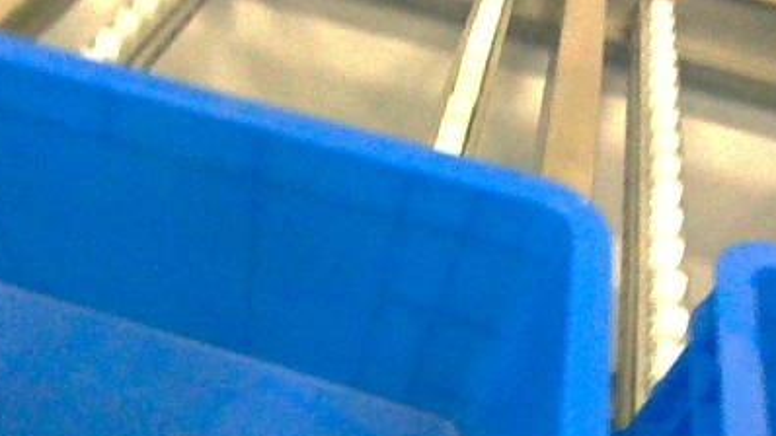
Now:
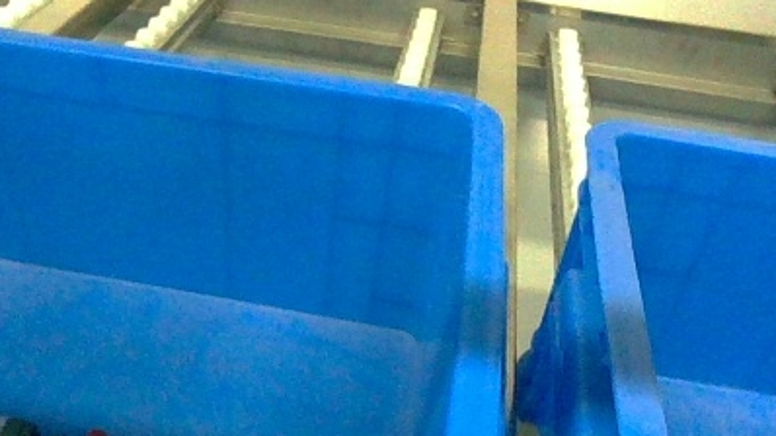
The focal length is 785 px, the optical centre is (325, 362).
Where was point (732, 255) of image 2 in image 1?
out of view
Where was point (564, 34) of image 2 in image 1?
[658, 5]
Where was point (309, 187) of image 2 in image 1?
[353, 263]
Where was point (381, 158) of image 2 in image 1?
[448, 246]
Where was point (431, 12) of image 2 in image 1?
out of view
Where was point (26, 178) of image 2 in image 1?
[11, 202]
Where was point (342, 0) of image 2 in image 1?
out of view
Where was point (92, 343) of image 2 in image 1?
[81, 403]
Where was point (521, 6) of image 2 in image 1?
out of view
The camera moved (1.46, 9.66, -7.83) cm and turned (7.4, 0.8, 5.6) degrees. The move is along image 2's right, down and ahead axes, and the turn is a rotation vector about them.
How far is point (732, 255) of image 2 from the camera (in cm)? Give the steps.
In image 1: out of view, so can't triangulate
Depth by eye: about 41.6 cm
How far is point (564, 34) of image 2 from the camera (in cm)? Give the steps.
In image 1: (658, 5)
Lens distortion: small
With the camera's turn undone = (658, 5) rotated by (-7.4, -0.8, -5.6) degrees = (599, 95)
Disparity in y = 95 - 34 = 61 px
Pixels from centre = 95 - 362 = -267 px
Depth = (focal length * move down - pixels from centre * move ahead) / disparity = (785 * 9.66 - (-267) * (-7.83)) / 61 = (7583.1 - 2090.61) / 61 = 5492.49 / 61 = 90.0 cm
